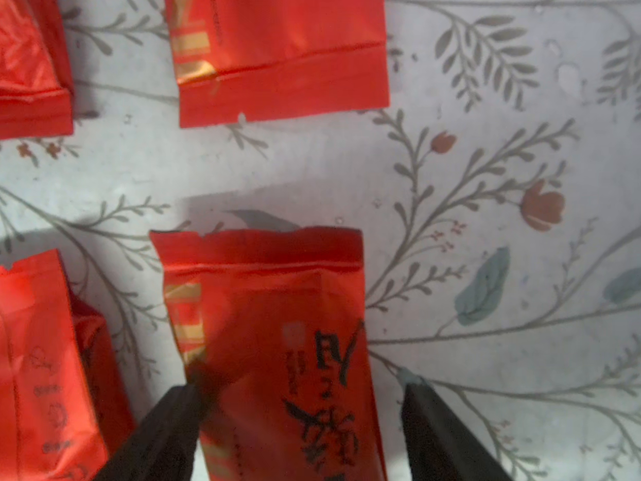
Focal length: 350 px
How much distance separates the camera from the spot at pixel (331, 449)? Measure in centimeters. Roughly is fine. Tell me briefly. Looks like 10 cm.
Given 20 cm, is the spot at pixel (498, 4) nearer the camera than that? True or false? True.
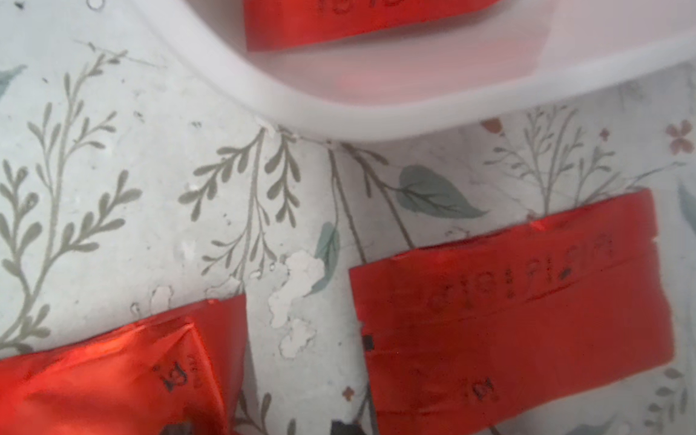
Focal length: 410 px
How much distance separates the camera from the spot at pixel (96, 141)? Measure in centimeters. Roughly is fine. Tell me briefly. Looks like 10 cm.
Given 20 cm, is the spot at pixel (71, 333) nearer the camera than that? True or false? True.
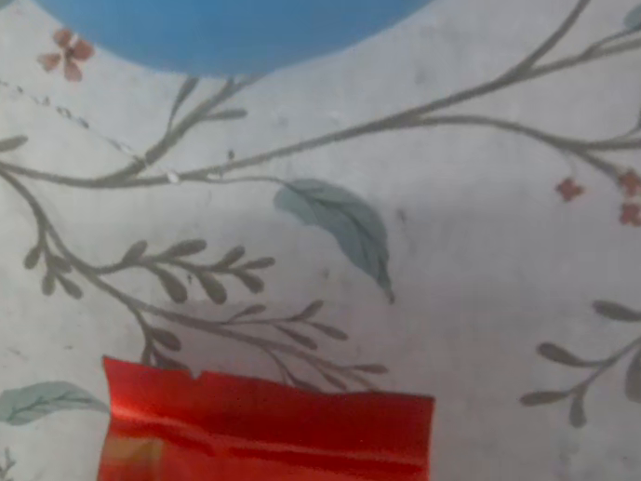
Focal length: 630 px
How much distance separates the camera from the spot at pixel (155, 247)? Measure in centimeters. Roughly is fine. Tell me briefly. Looks like 12 cm.
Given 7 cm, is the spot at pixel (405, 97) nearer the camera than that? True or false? False.
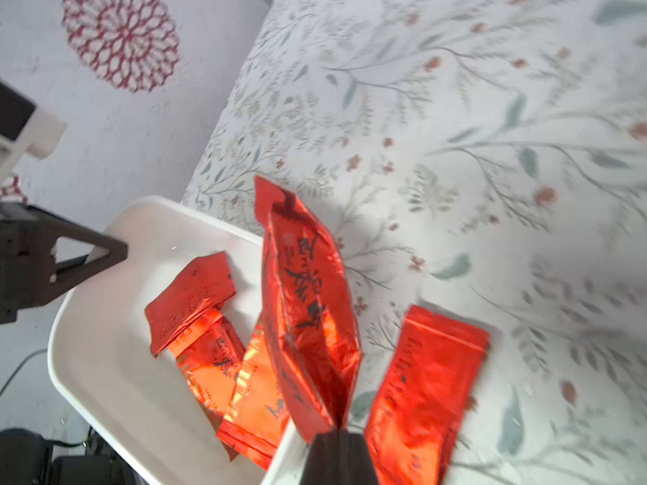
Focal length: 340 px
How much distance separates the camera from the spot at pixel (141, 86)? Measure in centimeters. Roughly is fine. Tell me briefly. Looks like 65 cm.
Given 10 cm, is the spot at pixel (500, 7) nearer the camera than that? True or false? False.
